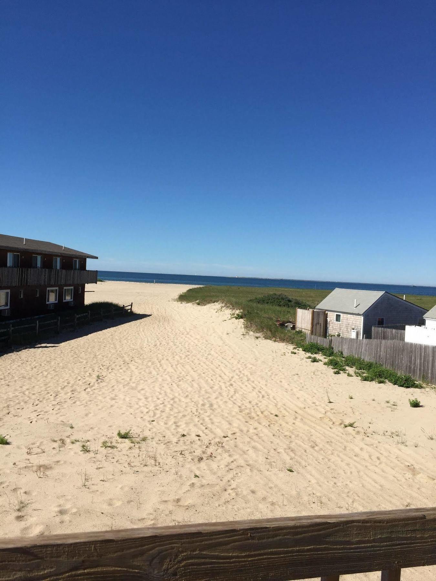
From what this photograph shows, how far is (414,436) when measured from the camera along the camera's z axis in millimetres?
10656

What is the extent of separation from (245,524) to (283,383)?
14.9m

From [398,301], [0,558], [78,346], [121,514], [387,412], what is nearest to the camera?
[0,558]

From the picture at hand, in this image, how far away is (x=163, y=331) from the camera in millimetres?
28797

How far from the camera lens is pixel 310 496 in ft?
23.6

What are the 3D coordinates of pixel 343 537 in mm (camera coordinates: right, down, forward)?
(646, 1276, 1868)

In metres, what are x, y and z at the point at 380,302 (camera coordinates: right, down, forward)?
(11.13, 0.83, 24.77)

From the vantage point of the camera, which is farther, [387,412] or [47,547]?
[387,412]

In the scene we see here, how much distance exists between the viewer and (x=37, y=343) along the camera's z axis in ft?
70.2

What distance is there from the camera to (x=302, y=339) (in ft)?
80.7

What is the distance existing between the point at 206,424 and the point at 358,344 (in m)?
12.2

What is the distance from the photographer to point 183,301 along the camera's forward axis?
5138 centimetres

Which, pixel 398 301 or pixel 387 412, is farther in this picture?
pixel 398 301

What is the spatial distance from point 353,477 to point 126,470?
198 inches

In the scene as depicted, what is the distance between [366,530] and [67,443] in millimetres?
8722

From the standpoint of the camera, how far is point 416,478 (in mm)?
8188

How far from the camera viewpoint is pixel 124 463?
26.6ft

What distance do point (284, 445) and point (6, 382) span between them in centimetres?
1091

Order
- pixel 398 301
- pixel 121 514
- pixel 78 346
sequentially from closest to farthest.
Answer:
pixel 121 514 → pixel 78 346 → pixel 398 301

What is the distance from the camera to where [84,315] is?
29.1 meters

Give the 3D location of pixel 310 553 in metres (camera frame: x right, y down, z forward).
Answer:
(0.47, 1.33, 1.83)

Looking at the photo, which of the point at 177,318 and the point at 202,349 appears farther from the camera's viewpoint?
the point at 177,318

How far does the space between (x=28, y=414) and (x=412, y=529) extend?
11.4 m
